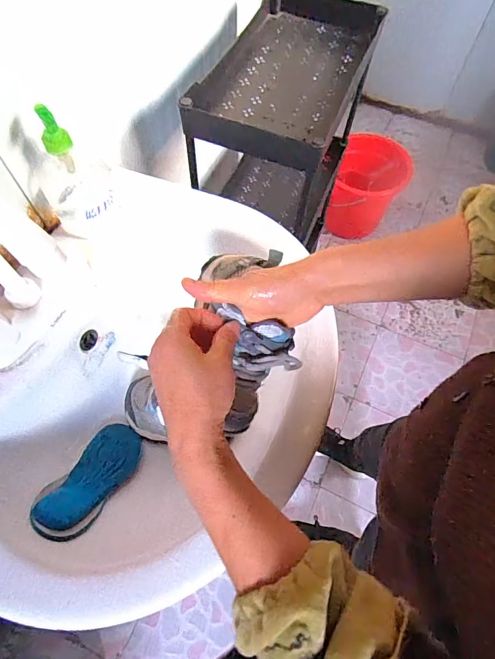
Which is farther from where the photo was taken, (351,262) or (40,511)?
(40,511)

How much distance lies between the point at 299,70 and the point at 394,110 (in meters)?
1.33

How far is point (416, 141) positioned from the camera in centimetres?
180.2

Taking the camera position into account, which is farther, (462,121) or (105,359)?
(462,121)

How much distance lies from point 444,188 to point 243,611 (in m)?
1.80

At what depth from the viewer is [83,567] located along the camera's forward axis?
1.198ft

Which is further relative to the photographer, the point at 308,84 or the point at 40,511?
the point at 308,84

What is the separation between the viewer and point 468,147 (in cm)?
177.7

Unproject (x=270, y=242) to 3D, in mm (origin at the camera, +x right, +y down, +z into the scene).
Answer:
(32, -119, 546)

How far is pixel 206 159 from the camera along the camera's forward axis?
0.88m

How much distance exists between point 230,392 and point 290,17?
769mm

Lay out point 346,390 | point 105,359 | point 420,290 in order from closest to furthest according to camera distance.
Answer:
point 420,290
point 105,359
point 346,390

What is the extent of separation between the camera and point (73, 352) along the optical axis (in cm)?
49.8

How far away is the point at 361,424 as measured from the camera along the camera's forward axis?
1.20 m

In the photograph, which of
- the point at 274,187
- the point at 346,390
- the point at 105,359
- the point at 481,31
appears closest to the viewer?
the point at 105,359

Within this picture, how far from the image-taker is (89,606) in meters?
0.33

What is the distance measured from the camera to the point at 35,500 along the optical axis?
42.9cm

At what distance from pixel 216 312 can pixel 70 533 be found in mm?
280

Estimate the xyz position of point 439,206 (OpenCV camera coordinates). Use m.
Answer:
(0.787, -0.505, 1.625)

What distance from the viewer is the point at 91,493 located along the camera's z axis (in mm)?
457

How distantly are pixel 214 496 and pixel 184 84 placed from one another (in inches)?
28.93

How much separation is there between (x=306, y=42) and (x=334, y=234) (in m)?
0.84

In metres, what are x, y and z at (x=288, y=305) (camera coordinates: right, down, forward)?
(0.033, -0.020, 0.320)
